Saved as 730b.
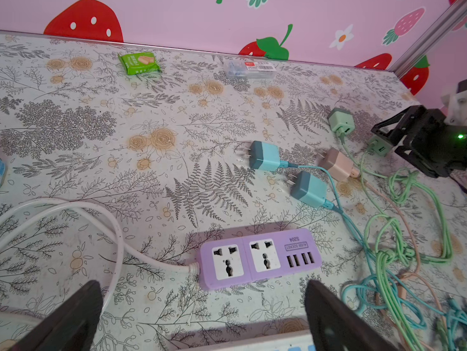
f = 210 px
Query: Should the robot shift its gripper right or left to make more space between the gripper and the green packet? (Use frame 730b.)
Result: right
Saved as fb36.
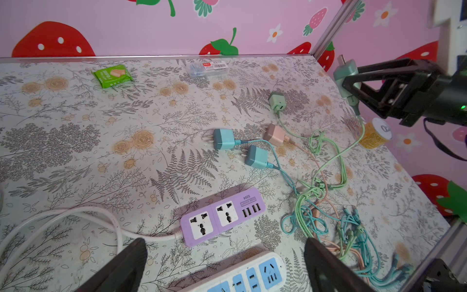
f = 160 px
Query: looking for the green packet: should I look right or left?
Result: left
